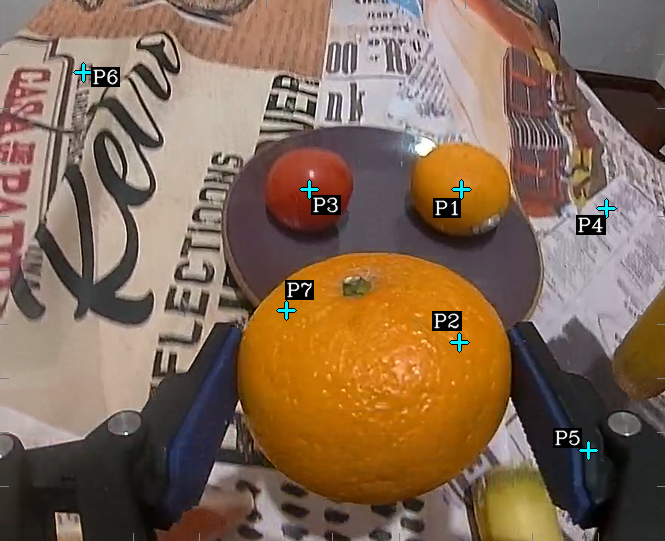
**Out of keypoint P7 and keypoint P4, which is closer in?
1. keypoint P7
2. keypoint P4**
1. keypoint P7

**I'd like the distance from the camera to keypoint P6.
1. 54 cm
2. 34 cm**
2. 34 cm

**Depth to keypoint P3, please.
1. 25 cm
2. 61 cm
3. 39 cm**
1. 25 cm

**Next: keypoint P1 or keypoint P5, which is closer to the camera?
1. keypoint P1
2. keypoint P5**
2. keypoint P5

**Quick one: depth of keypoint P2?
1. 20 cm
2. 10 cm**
2. 10 cm

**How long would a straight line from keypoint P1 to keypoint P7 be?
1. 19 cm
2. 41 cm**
1. 19 cm

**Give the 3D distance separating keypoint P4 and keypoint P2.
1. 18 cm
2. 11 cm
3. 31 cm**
3. 31 cm

